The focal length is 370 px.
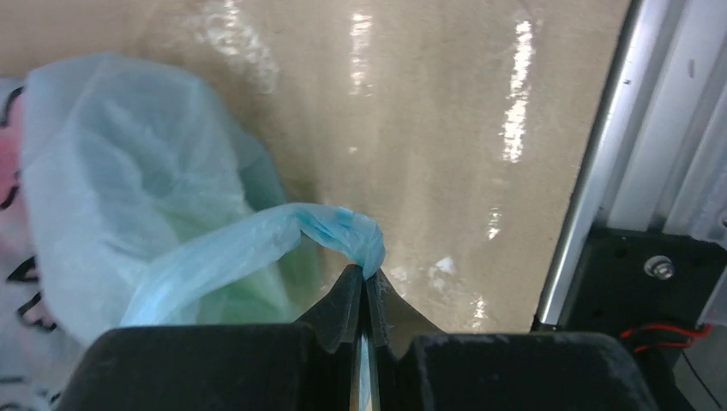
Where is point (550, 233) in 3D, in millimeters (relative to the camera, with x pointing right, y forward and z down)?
(102, 210, 13)

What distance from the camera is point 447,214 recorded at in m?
0.211

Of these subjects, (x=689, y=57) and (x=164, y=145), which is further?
(x=689, y=57)

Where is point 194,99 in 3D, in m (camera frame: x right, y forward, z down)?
(-0.072, 0.151, -0.046)

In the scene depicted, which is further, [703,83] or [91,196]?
[703,83]

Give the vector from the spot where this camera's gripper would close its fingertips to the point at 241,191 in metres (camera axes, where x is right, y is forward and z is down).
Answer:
(-0.051, 0.005, -0.034)

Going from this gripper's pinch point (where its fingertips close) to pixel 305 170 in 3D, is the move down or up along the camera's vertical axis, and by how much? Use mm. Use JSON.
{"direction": "up", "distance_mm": 48}

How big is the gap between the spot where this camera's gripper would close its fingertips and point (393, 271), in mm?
83

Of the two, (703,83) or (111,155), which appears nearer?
(111,155)

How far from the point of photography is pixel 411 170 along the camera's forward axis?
0.203m

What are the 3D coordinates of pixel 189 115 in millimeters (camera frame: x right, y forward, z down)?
(-73, 150, -39)

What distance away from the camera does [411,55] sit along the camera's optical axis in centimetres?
18.1

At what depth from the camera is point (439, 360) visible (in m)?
0.032

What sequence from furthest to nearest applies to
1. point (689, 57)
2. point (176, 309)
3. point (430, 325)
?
point (689, 57) → point (176, 309) → point (430, 325)

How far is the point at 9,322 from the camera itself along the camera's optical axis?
0.551 ft

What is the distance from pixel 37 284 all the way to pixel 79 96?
9.3cm

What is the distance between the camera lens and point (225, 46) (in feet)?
0.612

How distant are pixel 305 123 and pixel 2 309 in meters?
0.163

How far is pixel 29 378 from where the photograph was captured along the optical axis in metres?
0.172

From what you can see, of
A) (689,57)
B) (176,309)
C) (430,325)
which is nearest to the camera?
(430,325)

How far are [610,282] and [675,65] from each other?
0.387ft

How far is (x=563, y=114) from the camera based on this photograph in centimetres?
18.5

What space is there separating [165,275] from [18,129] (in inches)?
3.86

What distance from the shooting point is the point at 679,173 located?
0.188 meters

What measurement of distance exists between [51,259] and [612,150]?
25.2 cm

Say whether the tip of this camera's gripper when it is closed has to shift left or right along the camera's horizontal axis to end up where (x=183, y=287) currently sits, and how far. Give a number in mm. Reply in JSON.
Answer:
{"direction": "left", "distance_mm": 62}

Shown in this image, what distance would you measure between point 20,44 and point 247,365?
260 millimetres
